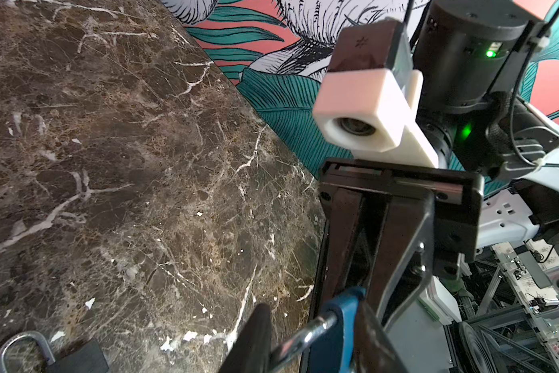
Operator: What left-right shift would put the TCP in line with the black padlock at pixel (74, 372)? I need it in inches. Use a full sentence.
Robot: The lateral offset of the black padlock at pixel (74, 372) from the gripper fingertips is 6.9 in to the left.
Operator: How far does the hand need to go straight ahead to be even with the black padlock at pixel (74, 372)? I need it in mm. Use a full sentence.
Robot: The remaining forward travel before the fingers are even with the black padlock at pixel (74, 372) is 57 mm.
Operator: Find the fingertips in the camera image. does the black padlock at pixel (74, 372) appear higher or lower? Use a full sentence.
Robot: In the camera image, the black padlock at pixel (74, 372) appears lower than the fingertips.
